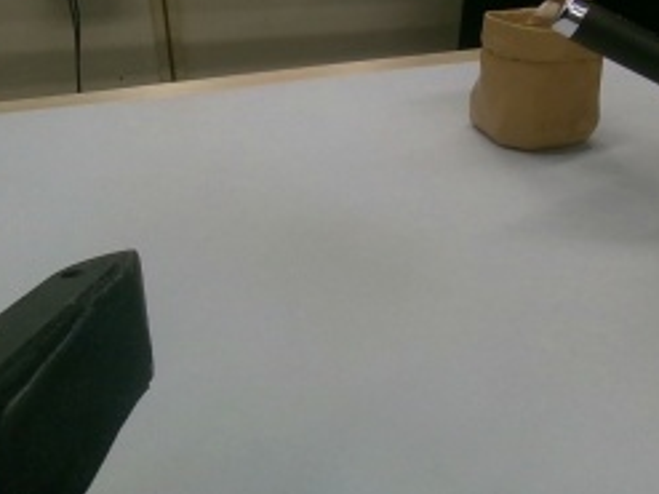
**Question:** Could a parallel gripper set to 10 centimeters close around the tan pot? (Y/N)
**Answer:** Y

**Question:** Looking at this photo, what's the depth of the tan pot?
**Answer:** 35.4 centimeters

